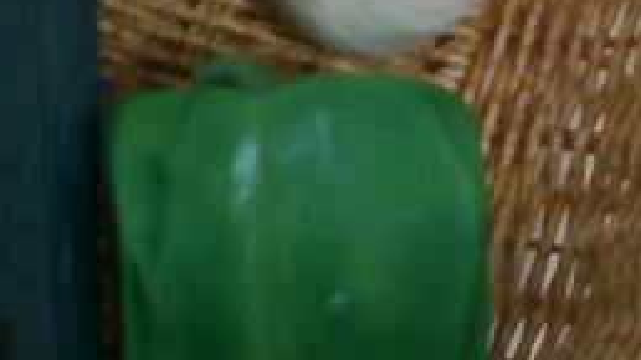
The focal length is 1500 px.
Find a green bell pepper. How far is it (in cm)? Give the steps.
Pixel: (304, 219)
Opposite edges: (123, 306), (485, 294)
Size in the image = √((485 − 123)² + (306 − 294)²) = 362 px
Physical size ≈ 5.7 cm
Depth = focal length × physical size ÷ size in the image = 1500 × 5.7 ÷ 362 = 23.6 cm
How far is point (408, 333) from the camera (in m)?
0.23
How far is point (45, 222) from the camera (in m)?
0.25
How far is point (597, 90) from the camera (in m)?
0.29
